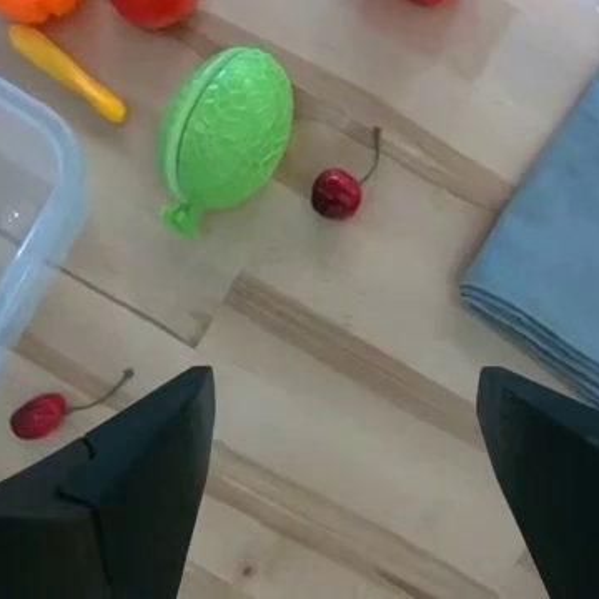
Operator: how far to strafe and how far to raise or lower to aim at the lime-green fruit
Reply in plain English.
Robot: Just 4.5 cm left and 4.8 cm up.
Operator: How far forward, along the gripper's axis, is the lime-green fruit from the tips of the jaws? Reply in plain English.
Robot: 13.0 cm along the approach axis.
